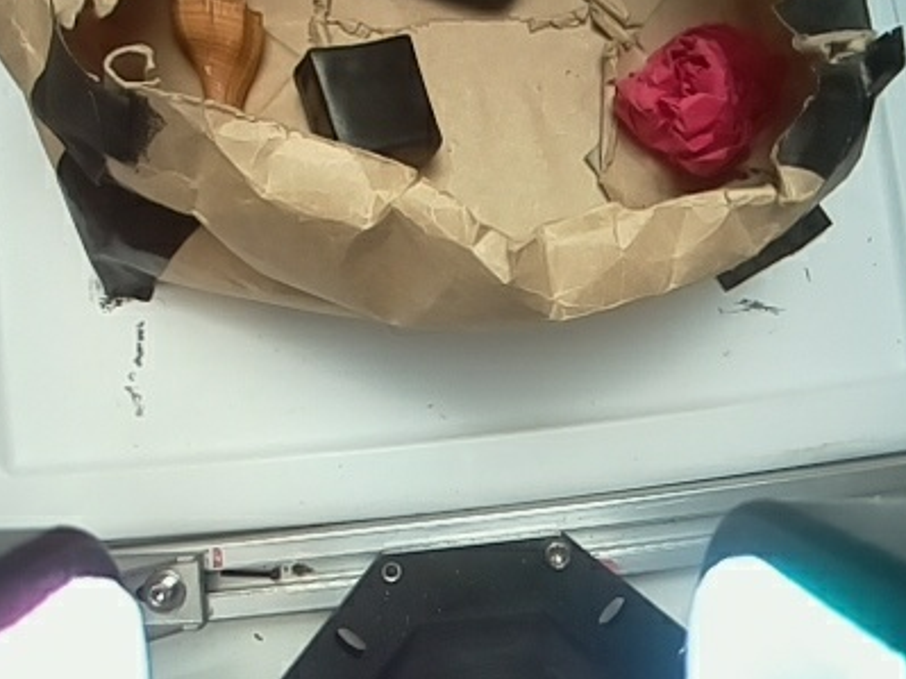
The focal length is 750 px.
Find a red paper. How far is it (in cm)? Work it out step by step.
Location: (695, 105)
Edge pixels: (658, 153), (744, 30)
Size in pixels = √((744 − 658)² + (153 − 30)²) = 150 px
Physical size ≈ 5.8 cm
Distance = focal length × physical size ÷ size in pixels = 750 × 5.8 ÷ 150 = 29.0 cm
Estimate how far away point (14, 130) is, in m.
0.320
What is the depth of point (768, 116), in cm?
28.2
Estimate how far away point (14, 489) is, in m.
0.308
